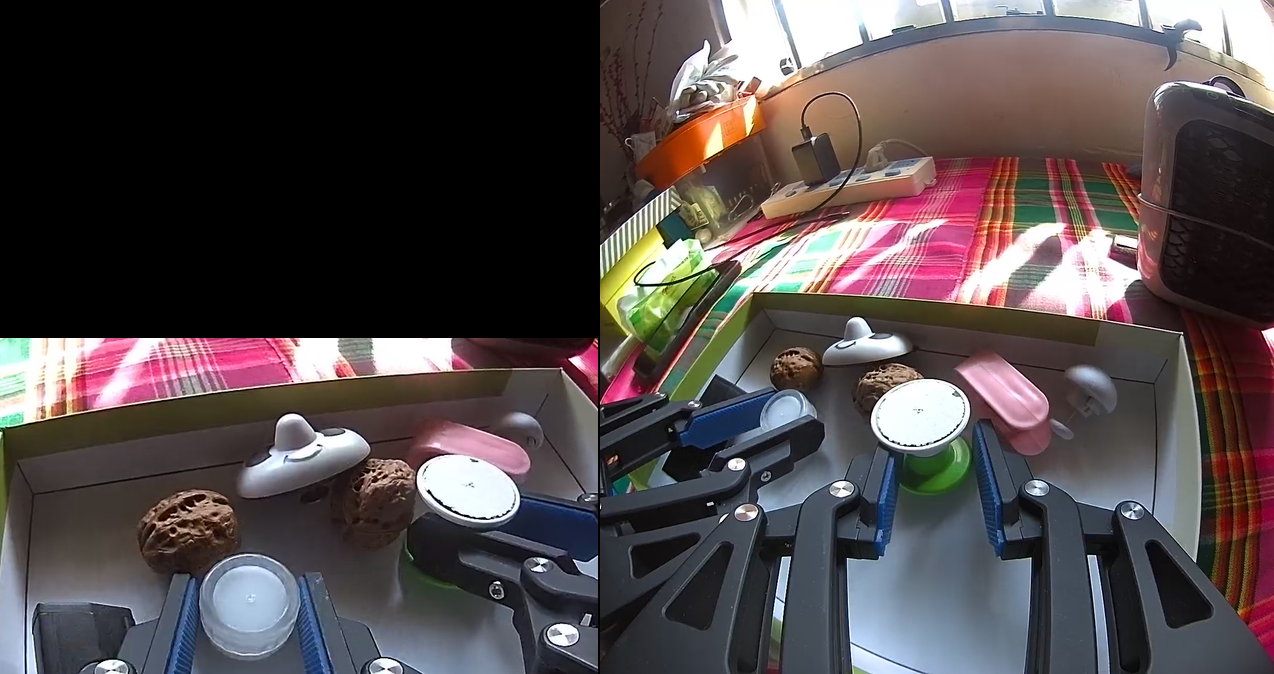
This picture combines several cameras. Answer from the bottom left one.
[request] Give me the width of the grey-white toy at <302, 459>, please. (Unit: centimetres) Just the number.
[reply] 2.3
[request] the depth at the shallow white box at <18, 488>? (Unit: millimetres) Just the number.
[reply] 137
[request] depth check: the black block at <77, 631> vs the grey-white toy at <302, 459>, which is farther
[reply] grey-white toy
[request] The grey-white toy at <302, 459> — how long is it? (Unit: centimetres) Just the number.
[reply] 3.8
